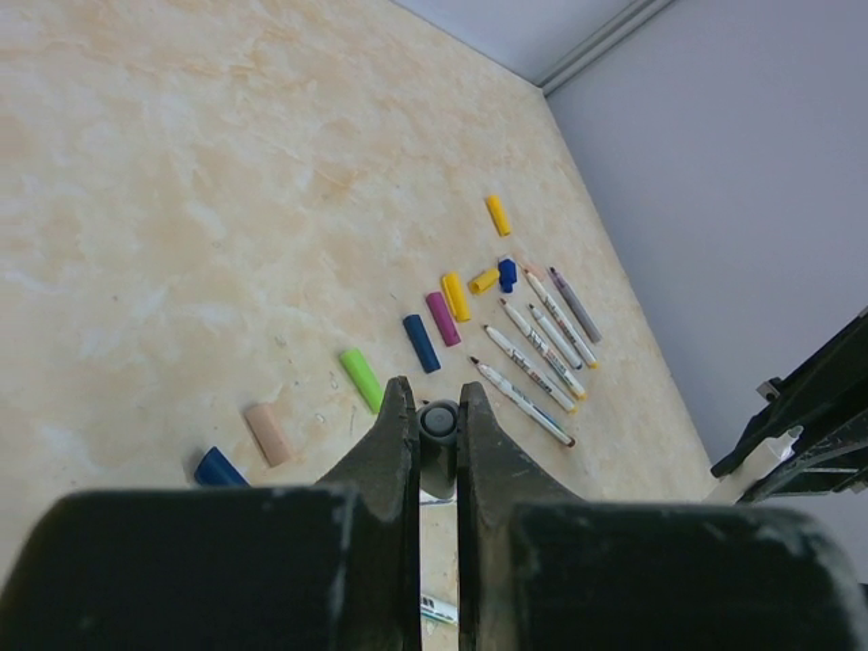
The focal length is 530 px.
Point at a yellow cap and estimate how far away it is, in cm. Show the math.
Position in the image: (453, 292)
Edge pixels: (448, 274), (462, 320)
Apparent size = sqrt((462 - 448)**2 + (320 - 274)**2) = 48 px
Physical size ~ 3.8 cm
Depth = focal length * physical size / apparent size = 530 * 3.8 / 48 = 42.0 cm
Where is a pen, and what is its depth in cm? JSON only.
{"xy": [513, 353], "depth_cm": 45.3}
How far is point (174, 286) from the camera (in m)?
0.257
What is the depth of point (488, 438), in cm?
10.0
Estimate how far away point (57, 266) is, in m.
0.221
